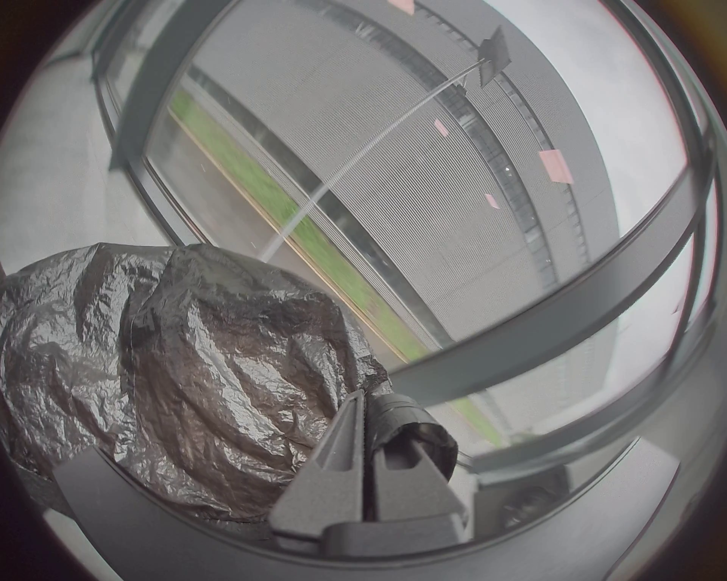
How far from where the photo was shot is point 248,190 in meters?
0.447

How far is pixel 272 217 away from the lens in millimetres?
482

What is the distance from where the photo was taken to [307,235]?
0.499m

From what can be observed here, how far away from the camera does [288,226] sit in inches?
19.49
